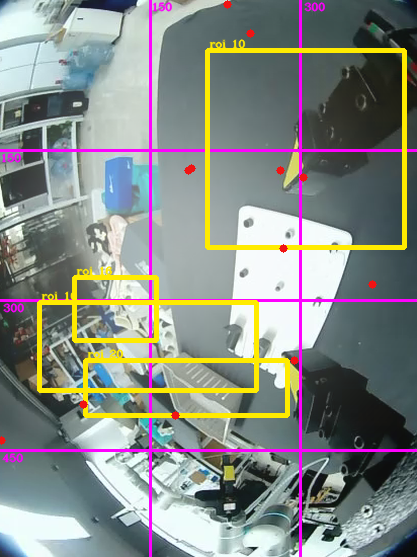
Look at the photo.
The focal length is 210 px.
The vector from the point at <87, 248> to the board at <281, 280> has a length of 143 in.
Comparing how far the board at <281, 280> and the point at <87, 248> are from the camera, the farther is the point at <87, 248>.
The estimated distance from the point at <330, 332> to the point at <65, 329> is 149 in.
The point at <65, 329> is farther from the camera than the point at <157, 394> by 63 in.
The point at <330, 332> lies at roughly 11 in from the camera.
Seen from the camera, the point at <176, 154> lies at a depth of 13 in.
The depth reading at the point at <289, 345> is 13 in.
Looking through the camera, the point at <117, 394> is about 121 in away.
